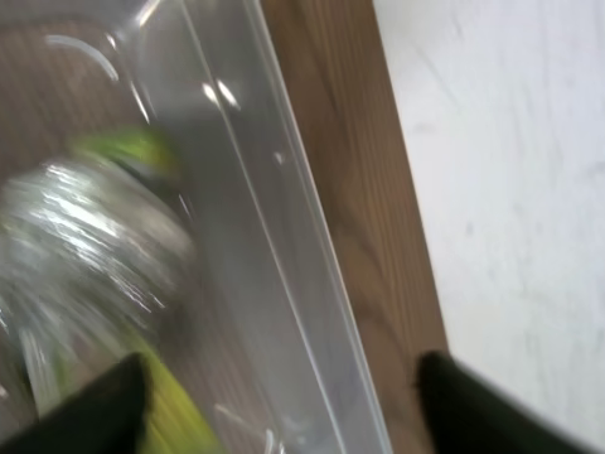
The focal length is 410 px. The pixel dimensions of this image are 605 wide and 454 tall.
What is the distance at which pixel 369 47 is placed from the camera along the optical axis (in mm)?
306

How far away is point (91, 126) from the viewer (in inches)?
7.24

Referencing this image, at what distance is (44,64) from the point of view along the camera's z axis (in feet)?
0.56

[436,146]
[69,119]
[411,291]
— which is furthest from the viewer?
[411,291]

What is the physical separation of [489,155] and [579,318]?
141 millimetres

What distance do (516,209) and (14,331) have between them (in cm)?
31.7

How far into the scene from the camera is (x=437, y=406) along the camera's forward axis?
8.5 centimetres

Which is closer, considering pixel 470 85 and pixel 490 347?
pixel 470 85

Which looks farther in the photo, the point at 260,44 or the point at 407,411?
the point at 407,411

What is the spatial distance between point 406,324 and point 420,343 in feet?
0.11

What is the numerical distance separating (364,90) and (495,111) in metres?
0.09

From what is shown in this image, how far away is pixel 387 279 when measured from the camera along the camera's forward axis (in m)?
0.35

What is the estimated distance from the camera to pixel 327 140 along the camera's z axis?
288mm

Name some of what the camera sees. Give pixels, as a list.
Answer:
- yellow-green wrapper [85, 246]

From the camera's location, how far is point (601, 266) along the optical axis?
285 mm

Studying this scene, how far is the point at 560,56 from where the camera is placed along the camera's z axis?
9.59 inches

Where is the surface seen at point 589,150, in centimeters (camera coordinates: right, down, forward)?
(17.5, -4.7, 25.7)

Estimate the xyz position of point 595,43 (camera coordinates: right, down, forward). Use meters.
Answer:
(0.160, -0.101, 0.230)
